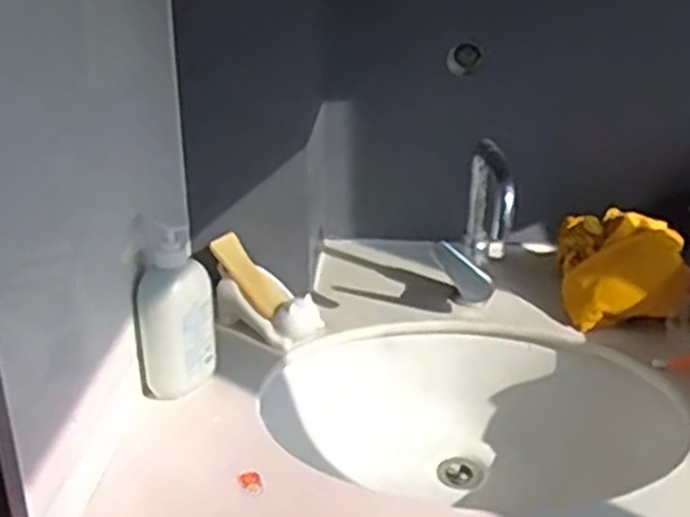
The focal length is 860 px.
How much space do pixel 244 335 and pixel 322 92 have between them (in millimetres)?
358

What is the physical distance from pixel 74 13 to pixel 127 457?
459mm

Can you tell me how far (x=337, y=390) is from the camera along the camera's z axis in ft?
3.628

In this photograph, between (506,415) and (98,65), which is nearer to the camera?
(98,65)

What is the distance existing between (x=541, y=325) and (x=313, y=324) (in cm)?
29.7

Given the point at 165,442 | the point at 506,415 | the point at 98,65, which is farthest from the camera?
the point at 506,415

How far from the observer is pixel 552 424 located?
110.9cm

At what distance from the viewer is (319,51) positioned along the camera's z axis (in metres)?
1.151

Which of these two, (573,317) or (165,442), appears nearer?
(165,442)

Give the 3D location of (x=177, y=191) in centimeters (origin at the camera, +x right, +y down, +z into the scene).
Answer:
(-21.2, -8.5, 107.9)

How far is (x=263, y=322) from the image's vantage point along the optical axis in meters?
1.103

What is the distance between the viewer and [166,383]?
3.164ft

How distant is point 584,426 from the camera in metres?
1.090

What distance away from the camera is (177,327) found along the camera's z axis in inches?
37.07

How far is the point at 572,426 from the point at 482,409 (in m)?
0.117

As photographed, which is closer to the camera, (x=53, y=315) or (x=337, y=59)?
(x=53, y=315)

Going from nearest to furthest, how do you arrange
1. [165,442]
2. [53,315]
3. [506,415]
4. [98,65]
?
[98,65], [165,442], [53,315], [506,415]

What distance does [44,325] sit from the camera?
103.5 centimetres

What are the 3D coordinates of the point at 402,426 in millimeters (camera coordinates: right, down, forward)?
(75, 222, 1131)

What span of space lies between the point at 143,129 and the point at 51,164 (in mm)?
123

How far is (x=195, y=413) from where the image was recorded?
96.1 centimetres

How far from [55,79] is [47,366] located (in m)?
0.401

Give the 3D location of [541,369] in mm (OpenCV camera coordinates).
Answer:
(257, 145, 1128)
